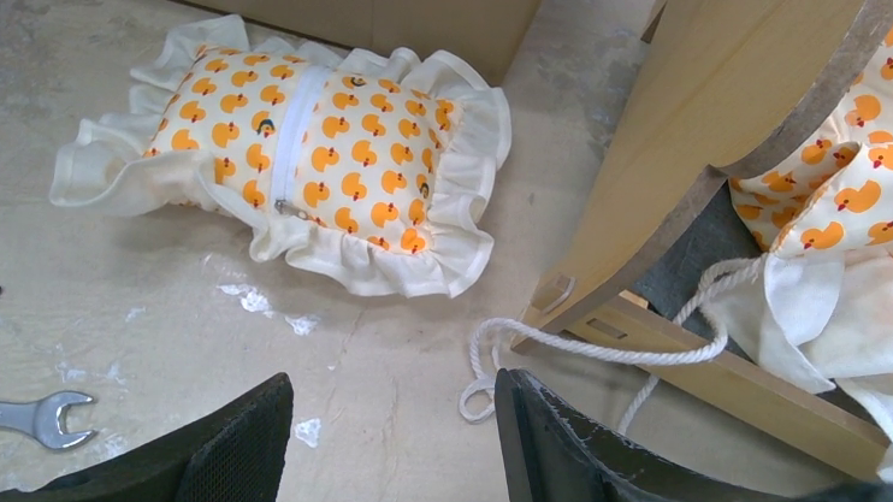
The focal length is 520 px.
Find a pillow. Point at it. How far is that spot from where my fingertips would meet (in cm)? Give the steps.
Where the fingertips would meet: at (402, 378), depth ≈ 14.8 cm
Pillow: at (346, 151), depth ≈ 31.2 cm
Ahead = object depth - fingertip depth = 31.2 - 14.8 = 16.4 cm
Right of the fingertips ≈ -4.3 cm
Down from the fingertips ≈ -11.0 cm
Distance = sqrt(ahead^2 + right^2 + down^2) = sqrt(16.4^2 + (-4.3)^2 + (-11.0)^2) = 20.2 cm
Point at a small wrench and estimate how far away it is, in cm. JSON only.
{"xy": [34, 418], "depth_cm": 29.1}
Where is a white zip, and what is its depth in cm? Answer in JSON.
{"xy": [314, 77], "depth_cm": 32.8}
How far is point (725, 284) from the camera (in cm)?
28.1
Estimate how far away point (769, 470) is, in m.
0.358
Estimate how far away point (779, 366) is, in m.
0.271
